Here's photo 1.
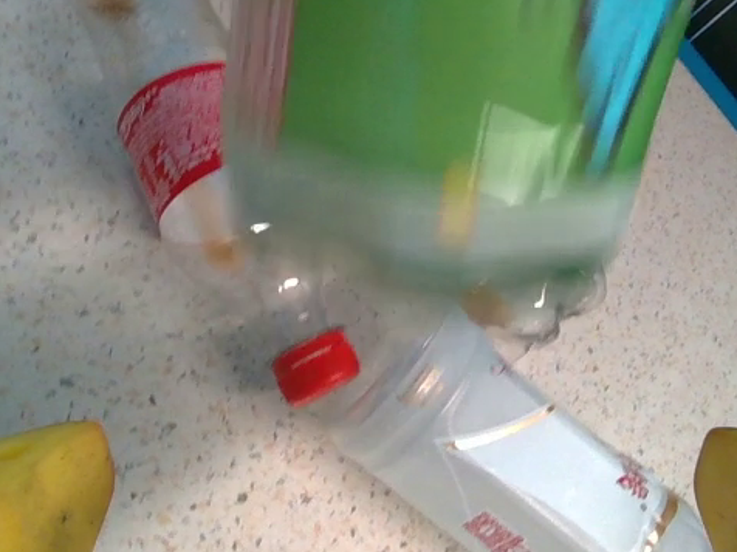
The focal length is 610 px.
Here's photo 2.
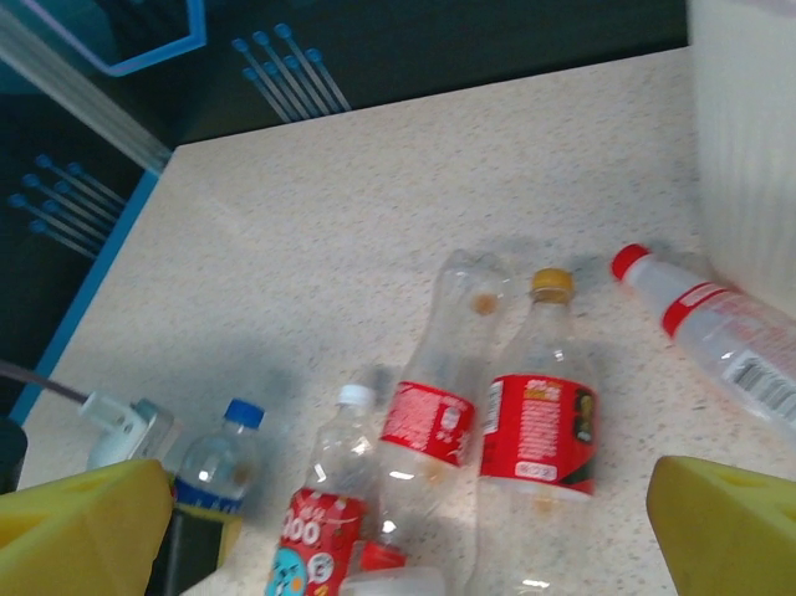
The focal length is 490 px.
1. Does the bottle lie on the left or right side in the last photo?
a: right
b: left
a
